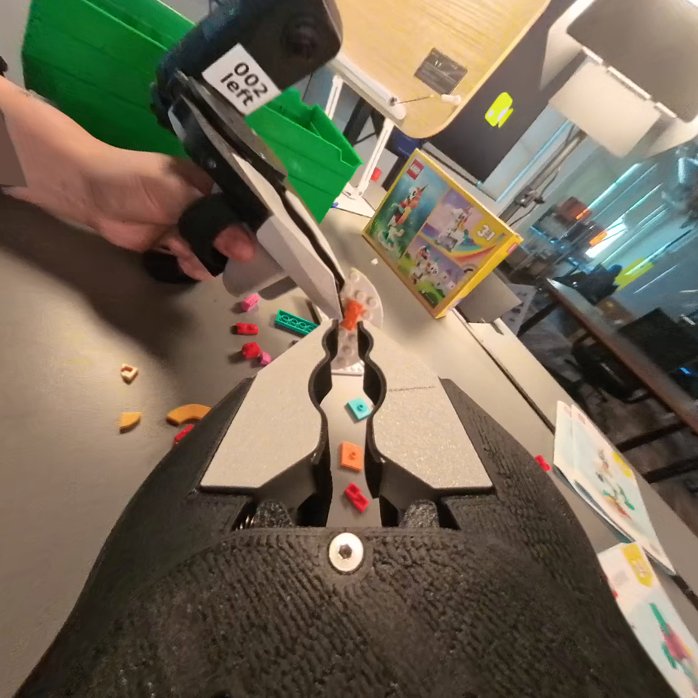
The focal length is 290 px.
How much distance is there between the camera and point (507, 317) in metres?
2.236

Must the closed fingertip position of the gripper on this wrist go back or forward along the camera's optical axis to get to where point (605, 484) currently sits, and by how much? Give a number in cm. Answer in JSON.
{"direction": "forward", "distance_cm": 21.0}

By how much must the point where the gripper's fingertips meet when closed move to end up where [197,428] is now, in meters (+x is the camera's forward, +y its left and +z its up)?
(-0.075, 0.040, -0.035)

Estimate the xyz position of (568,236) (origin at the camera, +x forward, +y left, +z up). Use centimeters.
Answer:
(486.5, -364.5, 186.9)

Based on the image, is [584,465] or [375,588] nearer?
[375,588]

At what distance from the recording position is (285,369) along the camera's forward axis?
0.100 meters

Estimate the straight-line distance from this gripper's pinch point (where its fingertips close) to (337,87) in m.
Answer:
0.598

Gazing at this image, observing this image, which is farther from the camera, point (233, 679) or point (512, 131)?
point (512, 131)

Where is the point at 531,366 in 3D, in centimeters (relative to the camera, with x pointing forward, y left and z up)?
(51.2, -32.0, -3.1)

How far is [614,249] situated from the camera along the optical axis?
4.697m

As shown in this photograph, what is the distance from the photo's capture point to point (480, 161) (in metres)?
1.891

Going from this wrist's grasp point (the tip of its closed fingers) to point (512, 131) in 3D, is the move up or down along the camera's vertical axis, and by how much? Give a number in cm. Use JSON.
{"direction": "up", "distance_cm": 131.9}

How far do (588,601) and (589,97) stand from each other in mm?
806

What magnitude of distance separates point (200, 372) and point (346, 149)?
1.172 ft

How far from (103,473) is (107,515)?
0.73 inches

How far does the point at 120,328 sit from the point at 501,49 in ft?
1.794

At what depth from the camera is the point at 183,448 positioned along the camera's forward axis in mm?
73

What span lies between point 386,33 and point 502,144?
1.862 metres

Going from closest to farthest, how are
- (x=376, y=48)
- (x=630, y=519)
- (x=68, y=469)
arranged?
(x=68, y=469) → (x=630, y=519) → (x=376, y=48)

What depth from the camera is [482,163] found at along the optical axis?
6.282ft

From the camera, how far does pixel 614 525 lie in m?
0.313

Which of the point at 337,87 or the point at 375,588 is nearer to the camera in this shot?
the point at 375,588

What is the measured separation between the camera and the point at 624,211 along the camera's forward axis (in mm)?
4526

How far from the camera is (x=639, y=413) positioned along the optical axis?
3.726m

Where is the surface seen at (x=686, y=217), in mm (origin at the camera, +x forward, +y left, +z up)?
(4185, -4829, 1878)

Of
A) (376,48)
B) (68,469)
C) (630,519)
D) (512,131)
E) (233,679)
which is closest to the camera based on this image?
(233,679)

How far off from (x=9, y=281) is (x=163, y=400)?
0.350 ft
